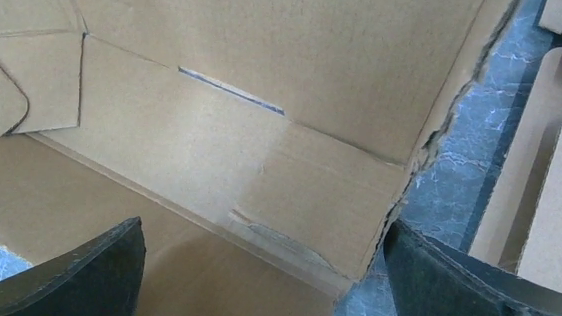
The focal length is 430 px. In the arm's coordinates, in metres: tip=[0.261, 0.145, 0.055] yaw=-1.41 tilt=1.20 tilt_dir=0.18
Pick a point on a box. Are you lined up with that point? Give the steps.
Box: pixel (109, 51)
Where the gripper would land if lowered vertically: (265, 231)
Offset right in the image: about -0.074 m
Offset up in the image: about 0.089 m
Image right, in the arm's axes = (cos(yaw), sin(yaw)) = (cos(-1.41), sin(-1.41)) = (0.160, -0.987)
Image up, in the arm's axes = (-sin(yaw), cos(yaw)) = (0.987, 0.160)
Move = offset right * image right + offset up * image up = -0.074 * (0.160, -0.987) + 0.089 * (0.987, 0.160) = (0.076, 0.087) m
New position = tip + move = (0.261, 0.145) + (0.076, 0.087) = (0.337, 0.232) m
Length of the move = sqrt(0.076^2 + 0.087^2) = 0.116 m
Lined up (within 0.02 m)? 0.116 >= 0.02, so no
